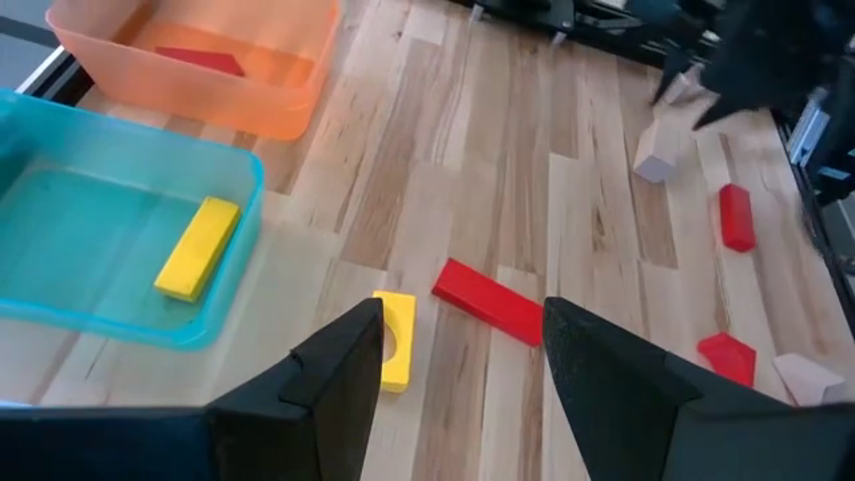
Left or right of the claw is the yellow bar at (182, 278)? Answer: left
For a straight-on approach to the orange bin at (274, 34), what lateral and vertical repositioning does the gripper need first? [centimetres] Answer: 16 to the left, 11 up
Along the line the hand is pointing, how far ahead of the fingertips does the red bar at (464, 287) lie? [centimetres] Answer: 20
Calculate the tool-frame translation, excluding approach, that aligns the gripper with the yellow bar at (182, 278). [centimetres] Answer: 17 to the left, 6 down
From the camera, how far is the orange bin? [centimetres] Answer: 42
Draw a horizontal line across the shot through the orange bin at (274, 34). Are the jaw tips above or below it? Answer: below
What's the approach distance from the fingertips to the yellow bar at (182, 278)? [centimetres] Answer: 16
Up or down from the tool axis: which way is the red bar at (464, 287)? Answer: down
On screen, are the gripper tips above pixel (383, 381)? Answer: yes
